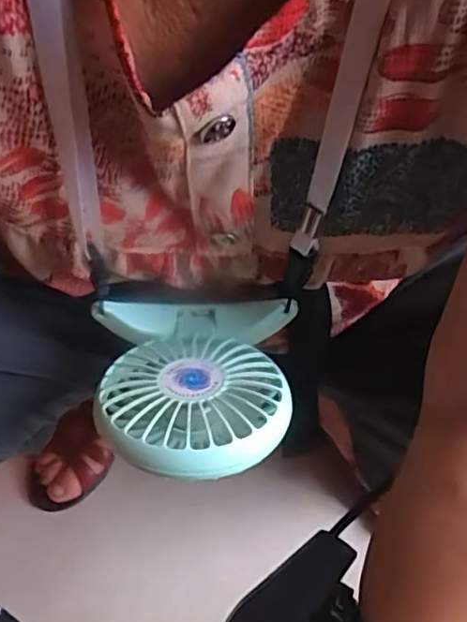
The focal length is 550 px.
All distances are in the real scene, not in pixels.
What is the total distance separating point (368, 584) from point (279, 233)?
0.165 metres

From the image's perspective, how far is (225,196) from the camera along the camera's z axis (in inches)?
8.70

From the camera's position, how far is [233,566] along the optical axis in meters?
0.518

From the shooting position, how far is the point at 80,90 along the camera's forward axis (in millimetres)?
176

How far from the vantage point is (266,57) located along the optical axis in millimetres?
168

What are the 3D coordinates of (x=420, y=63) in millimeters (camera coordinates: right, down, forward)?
(53, -71, 165)

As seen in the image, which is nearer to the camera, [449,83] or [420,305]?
[449,83]

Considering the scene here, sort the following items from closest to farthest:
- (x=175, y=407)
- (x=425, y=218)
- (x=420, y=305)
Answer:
(x=425, y=218)
(x=175, y=407)
(x=420, y=305)

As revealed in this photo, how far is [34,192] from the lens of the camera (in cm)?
20.7

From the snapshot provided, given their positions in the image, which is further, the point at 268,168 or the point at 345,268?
the point at 345,268

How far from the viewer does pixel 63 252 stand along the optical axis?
0.786 ft

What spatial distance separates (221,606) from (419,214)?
1.407ft

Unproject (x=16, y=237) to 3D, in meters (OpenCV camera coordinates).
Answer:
(-0.092, -0.031, 0.228)

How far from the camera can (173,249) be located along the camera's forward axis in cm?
24.8

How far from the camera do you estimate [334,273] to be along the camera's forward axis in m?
0.250

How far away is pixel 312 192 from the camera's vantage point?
210mm

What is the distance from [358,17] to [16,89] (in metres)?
0.106

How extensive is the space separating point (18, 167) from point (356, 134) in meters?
0.119

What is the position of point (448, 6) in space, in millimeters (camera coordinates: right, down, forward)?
(56, -80, 153)

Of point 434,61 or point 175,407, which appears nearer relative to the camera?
point 434,61

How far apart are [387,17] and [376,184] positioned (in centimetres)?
5.6

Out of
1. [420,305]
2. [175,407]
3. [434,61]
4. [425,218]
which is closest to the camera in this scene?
[434,61]

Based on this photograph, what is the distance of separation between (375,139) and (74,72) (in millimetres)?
99
